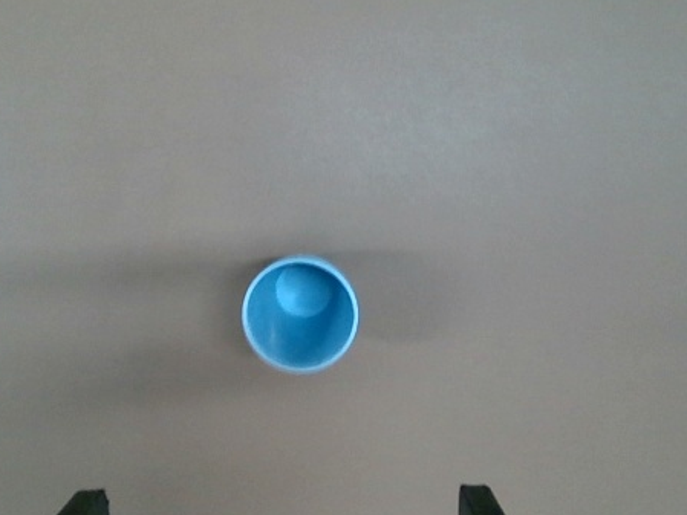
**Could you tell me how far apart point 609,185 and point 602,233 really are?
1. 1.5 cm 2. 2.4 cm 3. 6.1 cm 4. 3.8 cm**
4.

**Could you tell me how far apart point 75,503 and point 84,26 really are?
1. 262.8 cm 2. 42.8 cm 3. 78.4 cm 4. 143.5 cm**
2.

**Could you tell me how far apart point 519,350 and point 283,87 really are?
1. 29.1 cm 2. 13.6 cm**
1.

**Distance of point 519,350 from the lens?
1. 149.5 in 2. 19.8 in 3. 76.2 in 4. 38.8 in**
2.

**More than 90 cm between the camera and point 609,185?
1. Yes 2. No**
2.

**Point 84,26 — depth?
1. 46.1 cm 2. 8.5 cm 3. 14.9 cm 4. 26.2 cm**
1.

